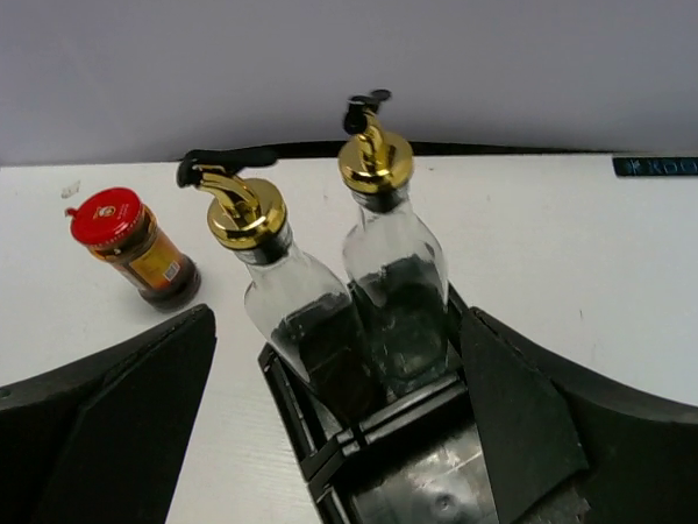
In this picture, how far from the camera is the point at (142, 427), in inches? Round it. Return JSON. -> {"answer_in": 4}
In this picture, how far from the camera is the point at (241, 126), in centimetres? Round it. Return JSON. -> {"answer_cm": 63}
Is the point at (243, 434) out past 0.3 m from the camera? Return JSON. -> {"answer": true}
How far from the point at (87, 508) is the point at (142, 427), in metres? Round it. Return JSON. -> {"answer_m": 0.02}
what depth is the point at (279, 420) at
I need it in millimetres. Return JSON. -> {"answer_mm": 420}
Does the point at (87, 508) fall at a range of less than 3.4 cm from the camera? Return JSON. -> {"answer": false}
